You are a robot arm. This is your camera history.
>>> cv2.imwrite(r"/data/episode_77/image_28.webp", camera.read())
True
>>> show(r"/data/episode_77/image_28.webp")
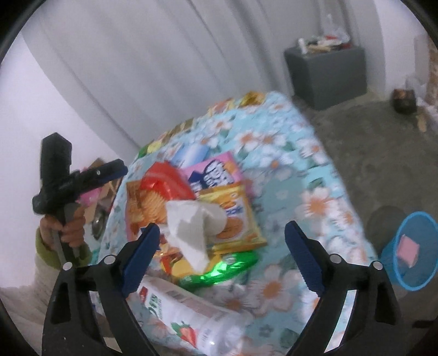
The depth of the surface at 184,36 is 725 mm.
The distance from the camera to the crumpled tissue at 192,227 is 198 mm.
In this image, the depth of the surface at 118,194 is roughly 457 mm.
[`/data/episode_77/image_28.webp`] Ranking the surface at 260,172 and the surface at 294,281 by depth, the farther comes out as the surface at 260,172.
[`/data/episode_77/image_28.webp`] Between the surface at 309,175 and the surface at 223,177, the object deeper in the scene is the surface at 223,177.
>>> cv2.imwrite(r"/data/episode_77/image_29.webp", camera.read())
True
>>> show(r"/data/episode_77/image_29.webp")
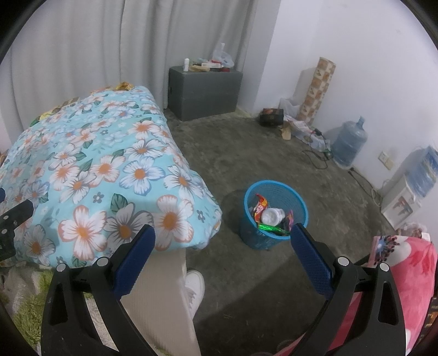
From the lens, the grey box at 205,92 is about 1169 mm away.
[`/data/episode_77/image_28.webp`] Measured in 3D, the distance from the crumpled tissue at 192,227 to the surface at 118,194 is 389 mm.
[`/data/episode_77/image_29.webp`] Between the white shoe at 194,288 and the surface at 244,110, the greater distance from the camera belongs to the surface at 244,110.
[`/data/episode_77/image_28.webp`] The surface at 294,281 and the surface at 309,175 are 147 mm apart.
